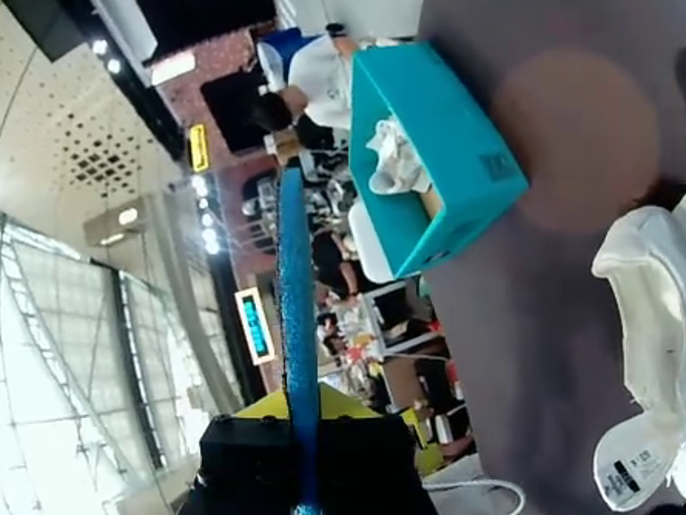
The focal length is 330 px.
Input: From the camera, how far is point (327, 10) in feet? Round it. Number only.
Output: 9
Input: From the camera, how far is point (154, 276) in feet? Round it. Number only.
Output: 20
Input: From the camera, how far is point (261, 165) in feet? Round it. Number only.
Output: 22
